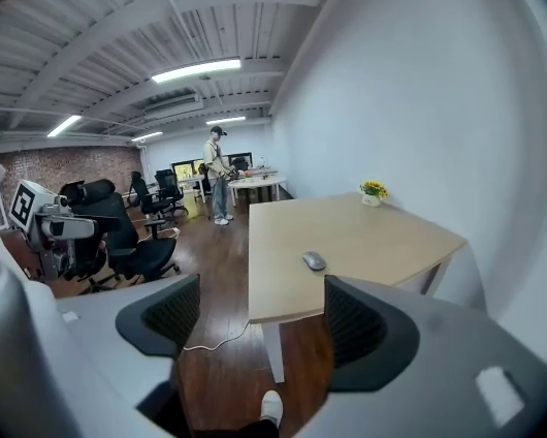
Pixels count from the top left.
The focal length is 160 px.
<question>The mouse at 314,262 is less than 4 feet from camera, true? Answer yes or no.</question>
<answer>yes</answer>
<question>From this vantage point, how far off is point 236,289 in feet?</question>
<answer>4.7 feet</answer>
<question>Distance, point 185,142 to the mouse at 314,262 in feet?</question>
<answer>22.4 feet</answer>
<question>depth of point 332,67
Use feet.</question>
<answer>3.8 feet</answer>
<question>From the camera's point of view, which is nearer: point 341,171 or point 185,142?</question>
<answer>point 341,171</answer>
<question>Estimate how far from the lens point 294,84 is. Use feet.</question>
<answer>7.4 feet</answer>
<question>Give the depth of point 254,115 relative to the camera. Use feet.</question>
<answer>17.8 feet</answer>
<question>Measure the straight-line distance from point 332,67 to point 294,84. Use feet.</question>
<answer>4.7 feet</answer>
